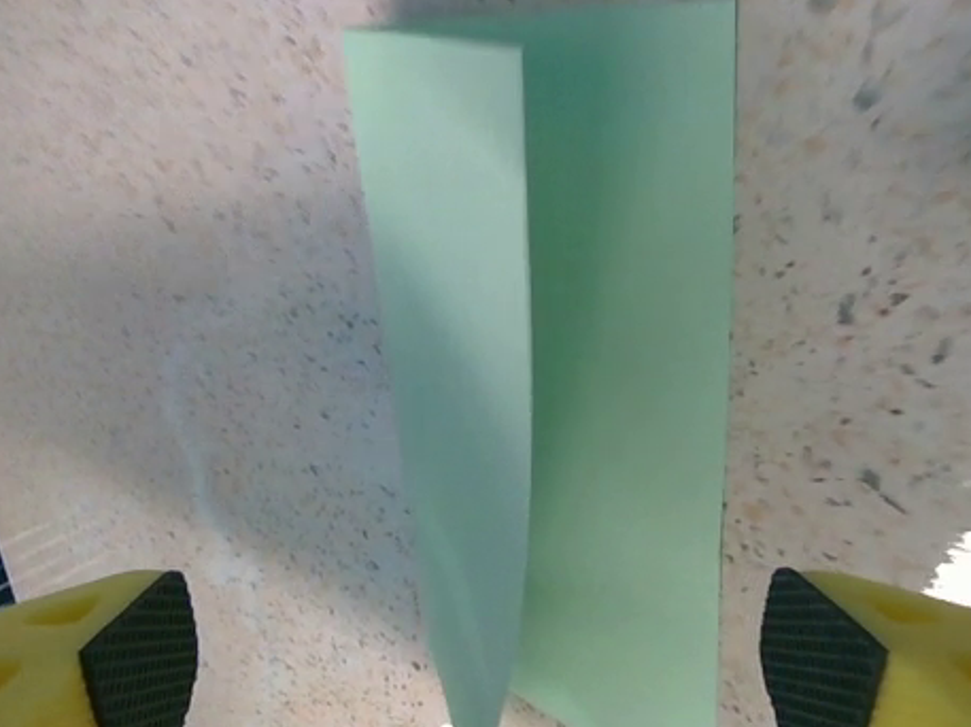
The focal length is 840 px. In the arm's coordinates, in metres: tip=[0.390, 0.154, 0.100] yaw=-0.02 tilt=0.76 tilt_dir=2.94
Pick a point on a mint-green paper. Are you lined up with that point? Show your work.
Mint-green paper: pixel (544, 156)
Spot straight below the gripper: (802, 369)
Offset right in the image: about -0.061 m
Offset up in the image: about 0.034 m
Image right, in the arm's axes = (cos(yaw), sin(yaw)) = (cos(-0.02), sin(-0.02)) = (1.000, -0.020)
Image up, in the arm's axes = (-sin(yaw), cos(yaw)) = (0.020, 1.000)
Move = offset right * image right + offset up * image up = -0.061 * (1.000, -0.020) + 0.034 * (0.020, 1.000) = (-0.060, 0.035) m
New position = tip + move = (0.390, 0.154) + (-0.060, 0.035) = (0.330, 0.189) m
Distance to move = sqrt((-0.060)^2 + 0.035^2) = 0.069 m
Lined up (within 0.02 m)? 0.069 >= 0.02, so no
